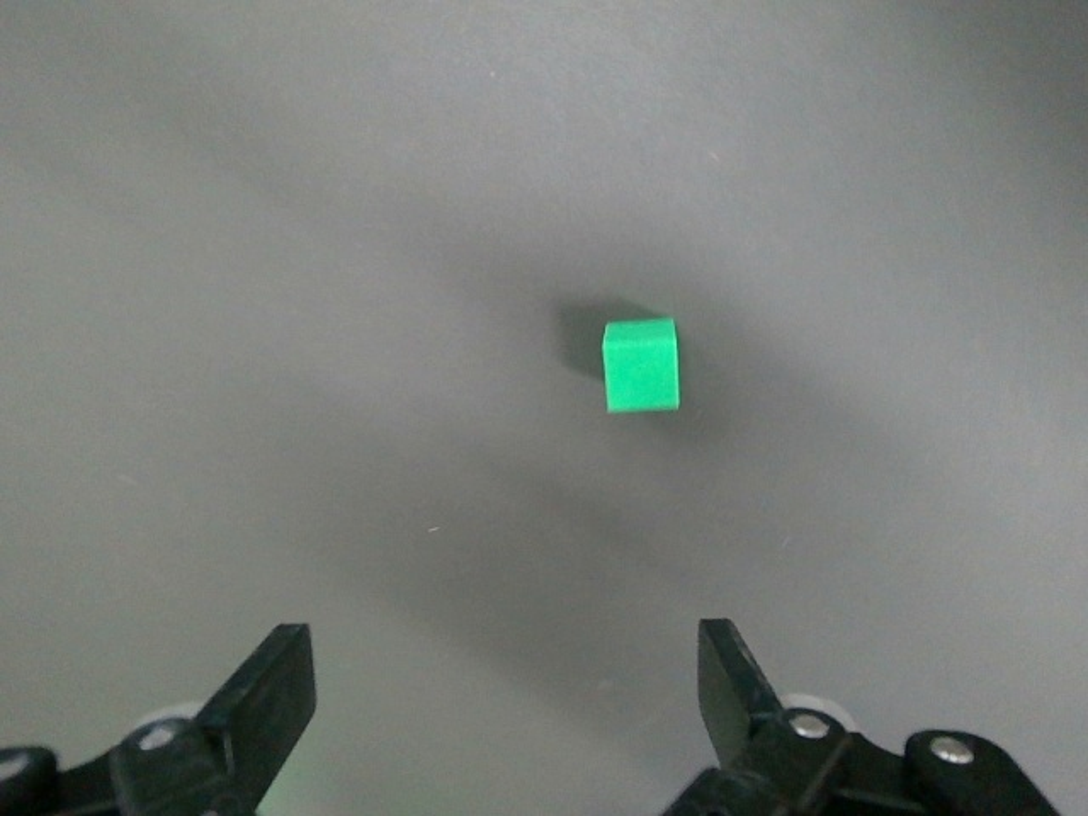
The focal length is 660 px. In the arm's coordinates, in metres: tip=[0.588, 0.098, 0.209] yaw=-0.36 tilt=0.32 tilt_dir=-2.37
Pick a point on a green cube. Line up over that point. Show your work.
Green cube: pixel (640, 347)
Going straight down, the gripper lands at: (584, 384)
Gap right in the picture ≈ 0.030 m
Gap up in the picture ≈ 0.032 m
Picture right, in the arm's axes = (cos(yaw), sin(yaw)) = (cos(-0.36), sin(-0.36)) = (0.936, -0.352)
Picture up, in the arm's axes = (-sin(yaw), cos(yaw)) = (0.352, 0.936)
Move = gap right * picture right + gap up * picture up = 0.030 * (0.936, -0.352) + 0.032 * (0.352, 0.936) = (0.039, 0.019) m
Goal = tip + move = (0.588, 0.098) + (0.039, 0.019) = (0.627, 0.117) m
Distance to move = sqrt(0.039^2 + 0.019^2) = 0.043 m
Lined up before moving (within 0.02 m)? 0.043 >= 0.02, so no
